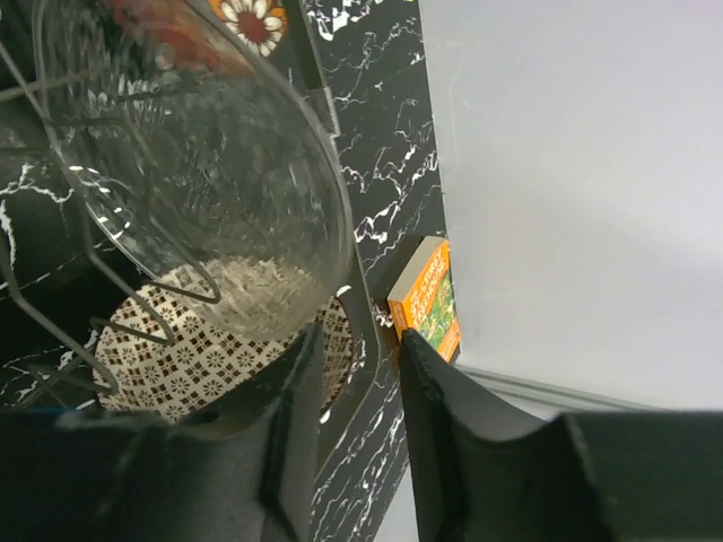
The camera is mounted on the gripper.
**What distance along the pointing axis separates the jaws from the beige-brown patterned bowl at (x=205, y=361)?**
4 centimetres

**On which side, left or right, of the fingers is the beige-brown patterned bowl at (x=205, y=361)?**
Left

